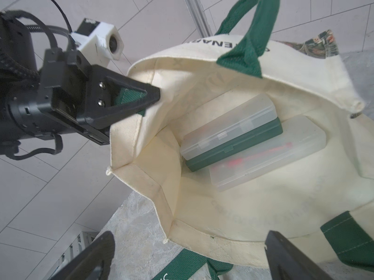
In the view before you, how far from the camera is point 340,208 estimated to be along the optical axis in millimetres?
190

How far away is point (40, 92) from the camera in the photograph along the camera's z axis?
0.143 m

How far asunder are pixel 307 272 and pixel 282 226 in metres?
0.197

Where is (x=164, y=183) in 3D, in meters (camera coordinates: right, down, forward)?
(-0.033, 0.062, 0.238)

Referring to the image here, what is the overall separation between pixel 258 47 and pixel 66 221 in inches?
23.91

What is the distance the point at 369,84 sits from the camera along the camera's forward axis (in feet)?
0.945

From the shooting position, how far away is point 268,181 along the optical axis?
0.271m

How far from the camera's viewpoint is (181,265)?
0.877 feet

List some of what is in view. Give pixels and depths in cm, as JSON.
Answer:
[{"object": "frosted pencil case", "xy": [268, 155], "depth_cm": 27.6}, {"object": "green pencil case", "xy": [229, 130], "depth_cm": 29.3}]

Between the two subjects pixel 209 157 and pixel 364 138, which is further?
pixel 209 157

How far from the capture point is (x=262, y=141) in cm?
29.5

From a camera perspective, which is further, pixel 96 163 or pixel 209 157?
pixel 96 163

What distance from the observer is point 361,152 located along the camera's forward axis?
0.400 ft

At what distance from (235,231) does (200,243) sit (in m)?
0.063

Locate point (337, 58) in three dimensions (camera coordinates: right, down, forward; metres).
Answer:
(0.166, -0.084, 0.171)

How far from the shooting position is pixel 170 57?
0.179 m

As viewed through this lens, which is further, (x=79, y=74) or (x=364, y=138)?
(x=79, y=74)

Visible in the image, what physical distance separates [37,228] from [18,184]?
130mm
